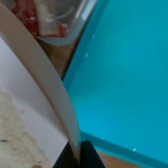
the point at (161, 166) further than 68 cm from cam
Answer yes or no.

No

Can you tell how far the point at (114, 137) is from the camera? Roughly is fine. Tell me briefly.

Looks like 31 cm.

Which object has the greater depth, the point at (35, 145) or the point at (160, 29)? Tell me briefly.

Looks like the point at (160, 29).

